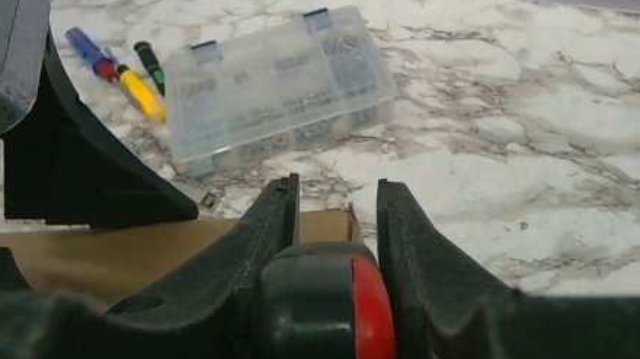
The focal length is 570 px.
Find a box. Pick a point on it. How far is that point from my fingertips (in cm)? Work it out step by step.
Where the fingertips would meet: pixel (345, 198), depth ≈ 14.9 cm
Box: pixel (291, 86), depth ≈ 51.8 cm
Ahead = object depth - fingertip depth = 51.8 - 14.9 = 36.9 cm
Right of the fingertips ≈ -6.3 cm
Down from the fingertips ≈ -5.3 cm
Total distance = √(ahead² + right² + down²) = √(36.9² + (-6.3)² + (-5.3)²) = 37.8 cm
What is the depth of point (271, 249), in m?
0.099
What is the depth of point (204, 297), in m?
0.077
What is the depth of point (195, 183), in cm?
50.6
